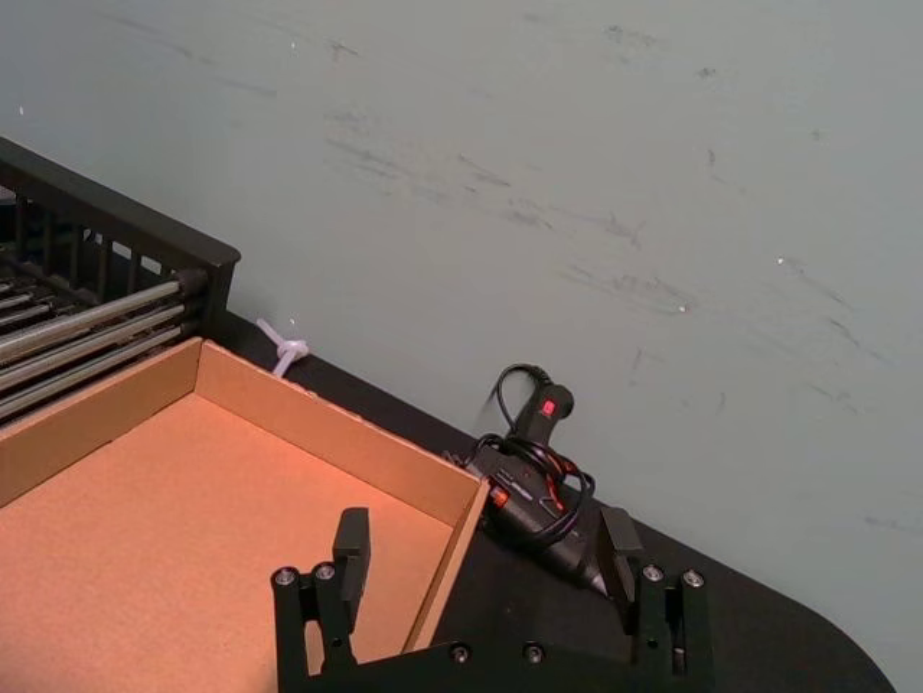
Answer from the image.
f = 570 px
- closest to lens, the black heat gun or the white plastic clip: the black heat gun
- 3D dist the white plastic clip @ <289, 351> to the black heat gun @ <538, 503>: 20.7 centimetres
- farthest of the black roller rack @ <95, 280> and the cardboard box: the black roller rack
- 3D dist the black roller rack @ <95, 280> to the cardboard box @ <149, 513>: 21.4 centimetres
